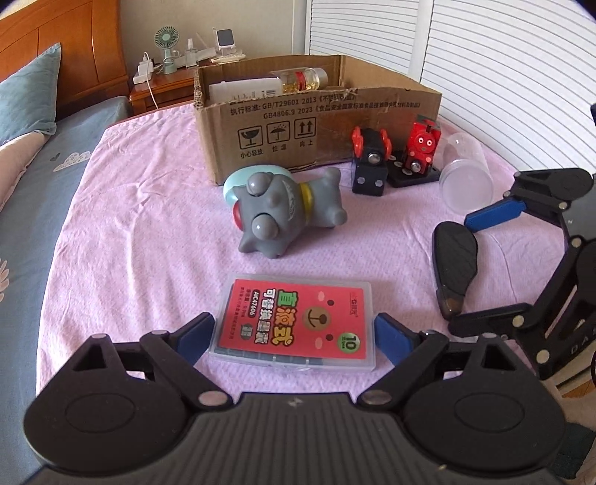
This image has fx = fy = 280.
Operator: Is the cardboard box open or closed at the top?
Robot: The cardboard box is open at the top.
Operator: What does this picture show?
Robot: A black gripper with blue pads reaches over a pink cloth that holds a red-labelled plastic case, a grey toy, small red and black toys and a cardboard box, with a bed and a nightstand behind.
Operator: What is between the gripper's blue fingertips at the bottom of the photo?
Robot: A clear plastic case with a red label is between the blue fingertips.
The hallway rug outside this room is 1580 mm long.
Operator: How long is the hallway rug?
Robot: 1580 mm
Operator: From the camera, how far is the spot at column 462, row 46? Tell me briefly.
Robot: Looks like 415 mm.
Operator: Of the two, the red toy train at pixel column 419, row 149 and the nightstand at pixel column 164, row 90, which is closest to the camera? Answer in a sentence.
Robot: The red toy train is closer.
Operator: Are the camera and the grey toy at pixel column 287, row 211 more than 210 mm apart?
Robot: No.
